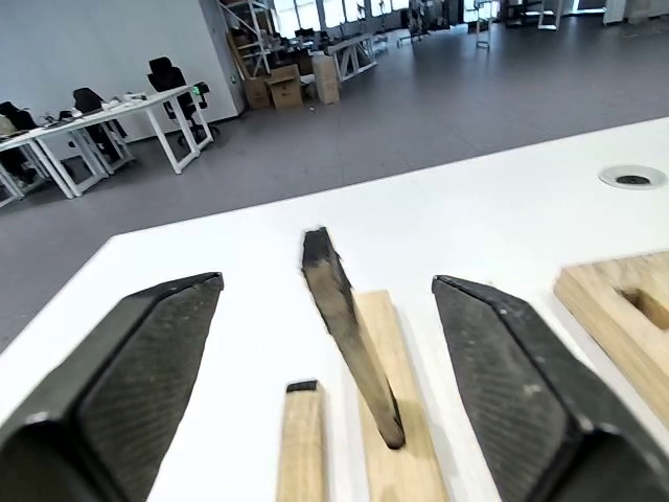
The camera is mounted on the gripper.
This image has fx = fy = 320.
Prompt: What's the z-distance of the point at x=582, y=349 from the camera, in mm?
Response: Roughly 204 millimetres from the viewpoint.

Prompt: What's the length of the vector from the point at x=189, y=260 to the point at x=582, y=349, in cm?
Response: The distance is about 40.1 centimetres.

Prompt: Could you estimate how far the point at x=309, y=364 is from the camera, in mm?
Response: The point at x=309, y=364 sits about 241 millimetres away.

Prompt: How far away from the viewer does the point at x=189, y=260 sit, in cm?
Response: Roughly 40.1 centimetres.

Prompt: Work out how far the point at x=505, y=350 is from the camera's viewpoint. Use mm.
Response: Maybe 61 millimetres.

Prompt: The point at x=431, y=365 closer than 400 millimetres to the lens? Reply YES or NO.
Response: YES.

